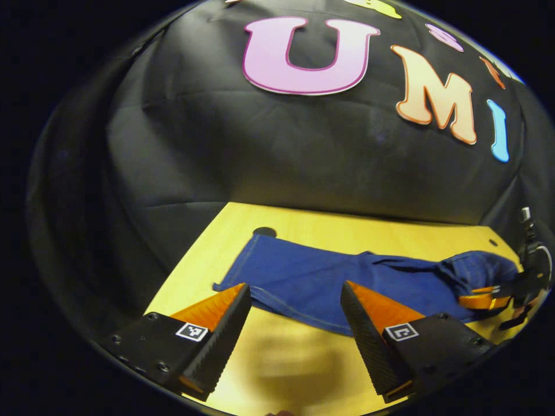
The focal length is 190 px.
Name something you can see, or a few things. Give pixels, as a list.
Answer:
- worktop (298,370)

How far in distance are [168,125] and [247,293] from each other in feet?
1.71

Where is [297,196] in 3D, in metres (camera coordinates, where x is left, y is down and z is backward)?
(-0.052, -0.036, -0.485)

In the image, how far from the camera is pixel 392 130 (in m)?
0.34

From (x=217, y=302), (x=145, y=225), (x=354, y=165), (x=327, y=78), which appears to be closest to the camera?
(x=217, y=302)

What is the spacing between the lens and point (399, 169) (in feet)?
1.27

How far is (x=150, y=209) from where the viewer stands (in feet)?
1.67

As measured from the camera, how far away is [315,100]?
0.34 meters

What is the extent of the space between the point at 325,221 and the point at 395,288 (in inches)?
10.57

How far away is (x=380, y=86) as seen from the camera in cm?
28.2

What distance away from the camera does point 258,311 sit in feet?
0.75

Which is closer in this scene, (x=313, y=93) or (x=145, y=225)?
(x=313, y=93)

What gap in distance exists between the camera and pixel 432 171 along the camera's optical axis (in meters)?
0.37

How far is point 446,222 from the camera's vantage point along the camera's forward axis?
1.463 feet

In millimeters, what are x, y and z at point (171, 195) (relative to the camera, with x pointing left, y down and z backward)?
(334, -47, -512)

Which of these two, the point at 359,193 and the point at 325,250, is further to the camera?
the point at 359,193

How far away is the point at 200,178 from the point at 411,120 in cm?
58.5

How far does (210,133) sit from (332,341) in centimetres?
53.5
